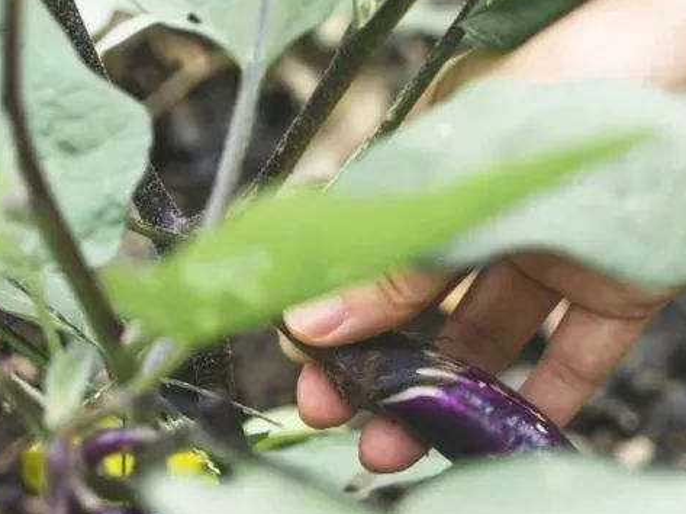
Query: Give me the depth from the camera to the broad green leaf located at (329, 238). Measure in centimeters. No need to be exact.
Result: 52 centimeters
